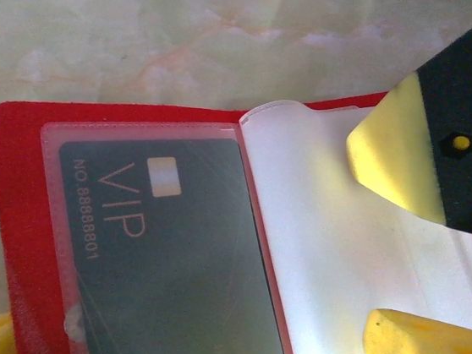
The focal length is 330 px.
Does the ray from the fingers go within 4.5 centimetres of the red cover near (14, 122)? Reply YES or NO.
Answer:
NO
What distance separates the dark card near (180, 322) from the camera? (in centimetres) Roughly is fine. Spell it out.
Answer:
Nine centimetres
